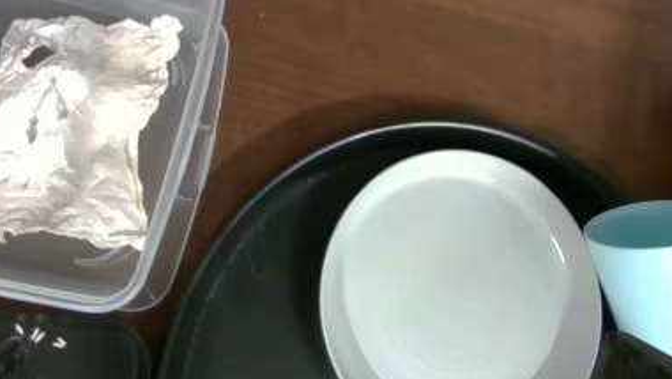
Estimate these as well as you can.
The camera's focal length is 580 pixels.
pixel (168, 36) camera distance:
0.343 metres
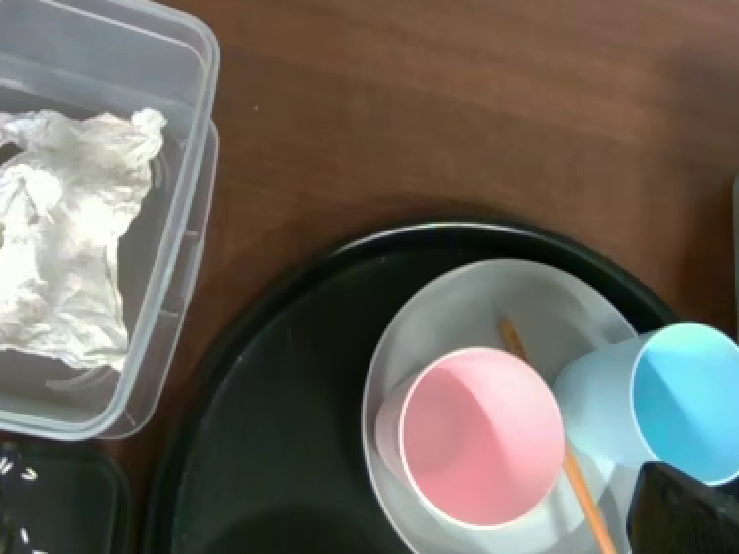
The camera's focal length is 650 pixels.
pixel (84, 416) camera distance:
0.313 metres
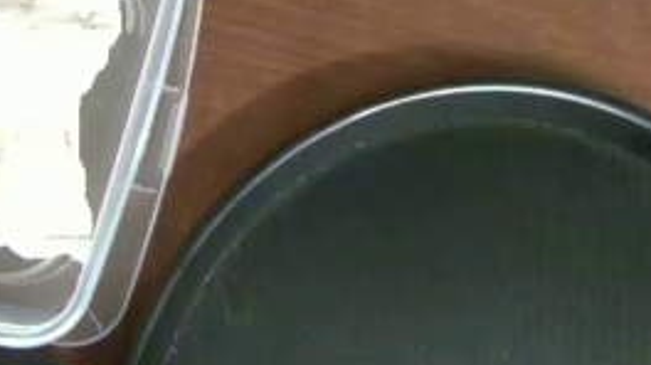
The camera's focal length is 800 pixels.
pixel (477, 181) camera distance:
0.383 metres
